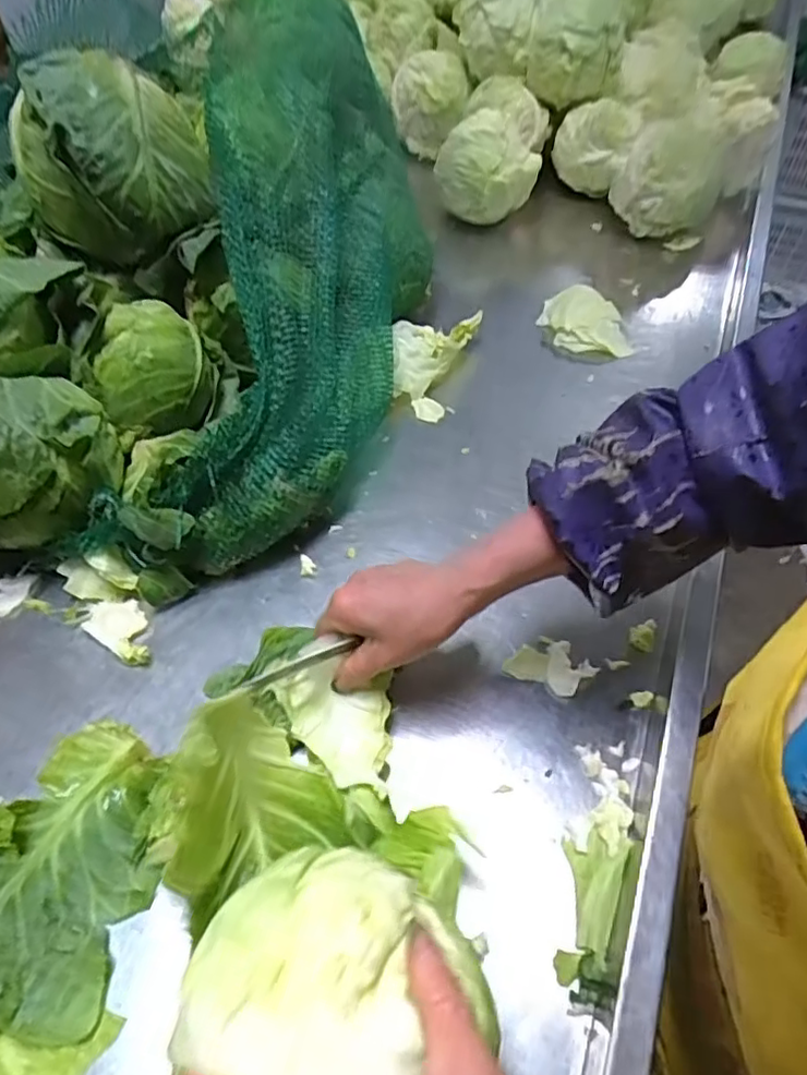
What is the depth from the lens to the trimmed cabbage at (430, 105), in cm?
96.4
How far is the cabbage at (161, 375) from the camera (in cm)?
58.1
